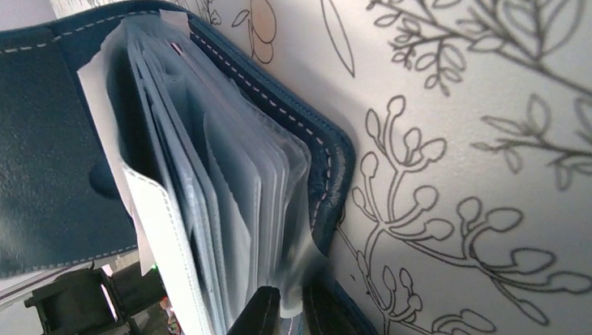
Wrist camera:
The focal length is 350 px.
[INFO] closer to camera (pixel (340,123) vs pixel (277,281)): Pixel (340,123)
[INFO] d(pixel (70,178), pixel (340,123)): 3.2in
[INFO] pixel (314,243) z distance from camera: 3.0in
